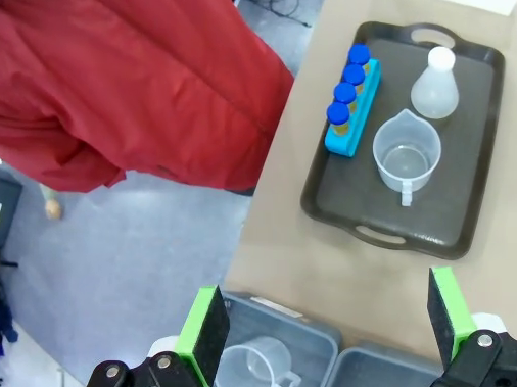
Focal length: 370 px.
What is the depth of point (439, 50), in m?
0.487
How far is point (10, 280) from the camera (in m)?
2.067
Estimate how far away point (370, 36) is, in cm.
67.3
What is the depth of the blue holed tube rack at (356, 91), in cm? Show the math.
True span ≈ 17.3 cm
Edges: (333, 152), (369, 51)
Span in pixels = sqrt((369 - 333)^2 + (152 - 51)^2) = 107 px
Distance from the camera = focal length * true span / span in pixels = 370 * 17.3 / 107 = 59.8 cm
